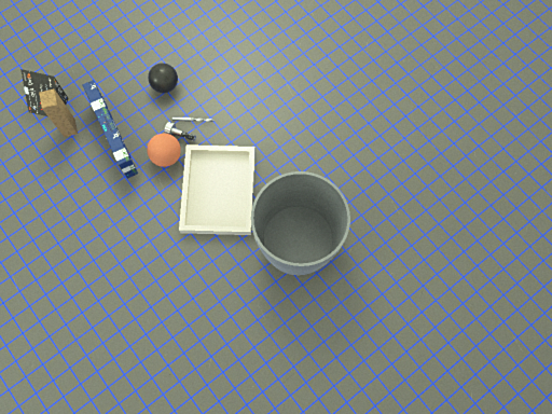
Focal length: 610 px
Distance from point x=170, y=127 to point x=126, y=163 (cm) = 8
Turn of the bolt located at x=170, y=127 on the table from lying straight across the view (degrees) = 21
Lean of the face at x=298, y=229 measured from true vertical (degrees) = 90
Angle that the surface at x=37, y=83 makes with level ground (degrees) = 60
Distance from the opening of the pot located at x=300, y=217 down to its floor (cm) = 9
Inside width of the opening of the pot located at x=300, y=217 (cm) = 10
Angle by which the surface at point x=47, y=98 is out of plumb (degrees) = 90
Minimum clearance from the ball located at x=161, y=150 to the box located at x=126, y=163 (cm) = 2
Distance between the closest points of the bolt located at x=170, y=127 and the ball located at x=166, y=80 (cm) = 4
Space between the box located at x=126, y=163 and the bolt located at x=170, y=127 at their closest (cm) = 5
